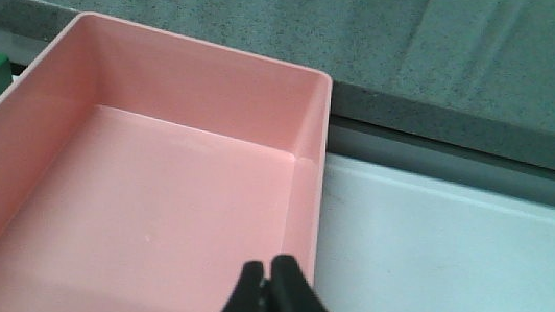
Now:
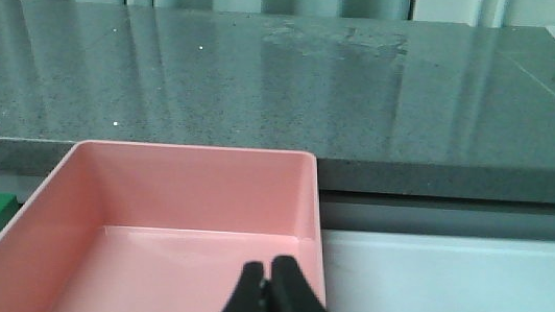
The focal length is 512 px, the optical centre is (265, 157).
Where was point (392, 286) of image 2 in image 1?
[379, 222]
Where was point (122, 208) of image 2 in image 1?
[121, 90]
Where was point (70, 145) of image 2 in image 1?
[72, 14]
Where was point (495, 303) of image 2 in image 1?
[474, 256]
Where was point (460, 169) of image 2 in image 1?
[477, 120]
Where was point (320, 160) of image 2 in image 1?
[336, 83]
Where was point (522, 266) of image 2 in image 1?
[508, 224]
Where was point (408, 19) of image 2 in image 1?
out of view
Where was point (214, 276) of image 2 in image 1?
[206, 180]
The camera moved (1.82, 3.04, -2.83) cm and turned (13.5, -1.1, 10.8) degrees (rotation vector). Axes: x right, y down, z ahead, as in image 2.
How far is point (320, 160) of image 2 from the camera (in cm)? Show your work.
Match in image 1: (336, 83)
Lens distortion: small
Corrected for the turn = (336, 83) rotated by (-13.5, 1.1, -10.8) degrees = (342, 191)
Shift in y = 191 - 160 = 31 px
Pixels from centre = 191 - 157 = 34 px
Depth = (focal length × move down - pixels from centre × move ahead) / shift = (512 × 3.04 - 34 × (-2.83)) / 31 = (1556.48 - (-96.22)) / 31 = 1652.7 / 31 = 53.3 cm
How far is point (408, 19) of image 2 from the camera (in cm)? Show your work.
Match in image 1: out of view, so can't triangulate
Estimated depth ≈ 110.9 cm
